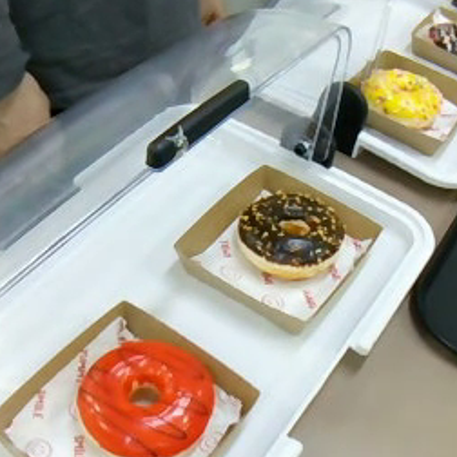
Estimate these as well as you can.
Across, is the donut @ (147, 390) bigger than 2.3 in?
Yes.
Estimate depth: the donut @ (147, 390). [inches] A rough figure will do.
~18 in.
